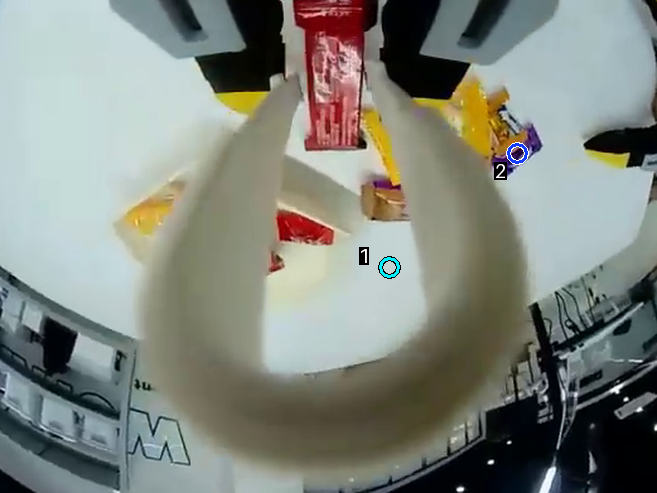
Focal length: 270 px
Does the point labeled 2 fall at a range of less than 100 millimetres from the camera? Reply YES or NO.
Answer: NO
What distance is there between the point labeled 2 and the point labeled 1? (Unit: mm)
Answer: Roughly 178 millimetres
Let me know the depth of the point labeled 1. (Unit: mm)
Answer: Roughly 283 millimetres
